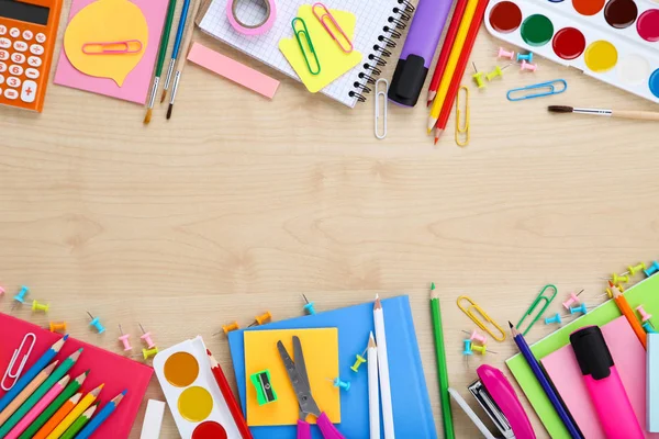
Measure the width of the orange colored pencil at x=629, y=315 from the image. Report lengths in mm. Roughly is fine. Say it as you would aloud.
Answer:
Six millimetres
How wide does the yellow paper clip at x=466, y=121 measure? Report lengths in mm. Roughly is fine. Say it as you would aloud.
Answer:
Ten millimetres
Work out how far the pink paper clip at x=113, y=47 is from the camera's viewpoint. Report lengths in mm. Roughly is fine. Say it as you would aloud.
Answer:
Nine hundred forty millimetres
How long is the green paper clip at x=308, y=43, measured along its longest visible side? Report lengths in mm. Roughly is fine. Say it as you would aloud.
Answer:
Forty-nine millimetres
